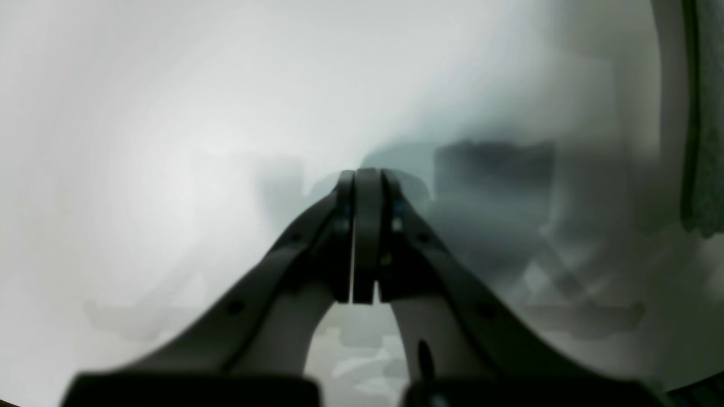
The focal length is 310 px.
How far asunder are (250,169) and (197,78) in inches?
1.44

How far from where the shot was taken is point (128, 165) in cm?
12.0

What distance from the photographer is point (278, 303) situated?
67 millimetres

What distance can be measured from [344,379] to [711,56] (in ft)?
0.67

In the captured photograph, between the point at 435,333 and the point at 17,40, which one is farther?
the point at 17,40

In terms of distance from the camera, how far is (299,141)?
117mm

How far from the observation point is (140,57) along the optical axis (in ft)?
0.35

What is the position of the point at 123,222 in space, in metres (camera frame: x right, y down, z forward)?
(-0.103, 0.007, 0.128)

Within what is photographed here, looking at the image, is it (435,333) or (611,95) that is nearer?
(435,333)

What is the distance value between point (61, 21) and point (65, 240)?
87 mm

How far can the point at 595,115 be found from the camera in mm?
115

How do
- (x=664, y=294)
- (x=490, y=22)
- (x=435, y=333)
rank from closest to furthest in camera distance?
1. (x=435, y=333)
2. (x=490, y=22)
3. (x=664, y=294)

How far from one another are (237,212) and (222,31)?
6.6cm

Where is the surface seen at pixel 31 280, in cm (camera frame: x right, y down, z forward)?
(-15.4, 3.4, 13.8)

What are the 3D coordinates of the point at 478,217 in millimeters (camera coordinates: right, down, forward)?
(47, 5, 130)

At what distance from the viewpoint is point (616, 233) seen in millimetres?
133

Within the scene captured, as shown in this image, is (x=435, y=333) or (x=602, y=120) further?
(x=602, y=120)

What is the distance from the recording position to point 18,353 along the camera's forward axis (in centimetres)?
15.2

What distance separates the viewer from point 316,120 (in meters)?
0.12

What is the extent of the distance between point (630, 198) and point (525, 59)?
7.6cm

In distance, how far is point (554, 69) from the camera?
109 millimetres

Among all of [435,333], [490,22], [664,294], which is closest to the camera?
[435,333]

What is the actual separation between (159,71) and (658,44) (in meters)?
0.18
